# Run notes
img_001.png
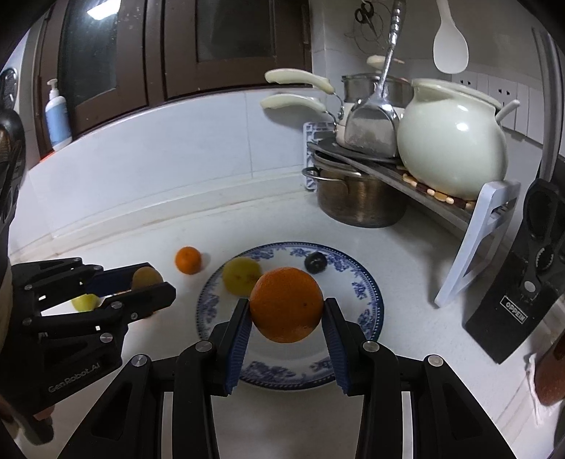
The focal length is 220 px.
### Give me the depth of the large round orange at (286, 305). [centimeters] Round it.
10

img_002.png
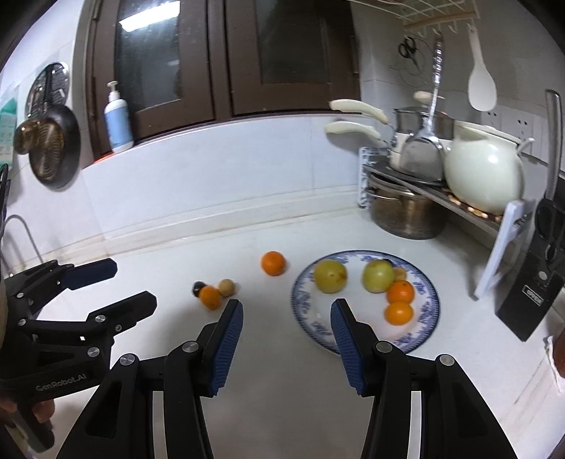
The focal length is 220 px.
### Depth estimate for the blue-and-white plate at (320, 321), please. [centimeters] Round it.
26

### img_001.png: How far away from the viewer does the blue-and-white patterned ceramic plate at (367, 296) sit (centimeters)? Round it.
24

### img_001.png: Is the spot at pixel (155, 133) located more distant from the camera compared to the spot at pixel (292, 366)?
yes

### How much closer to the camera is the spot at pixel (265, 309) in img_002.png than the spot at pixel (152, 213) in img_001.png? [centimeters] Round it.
14

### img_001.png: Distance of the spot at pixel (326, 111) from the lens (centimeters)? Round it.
37

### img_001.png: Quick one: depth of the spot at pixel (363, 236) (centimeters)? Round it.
37

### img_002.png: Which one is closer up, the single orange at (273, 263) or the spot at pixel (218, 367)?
spot at pixel (218, 367)

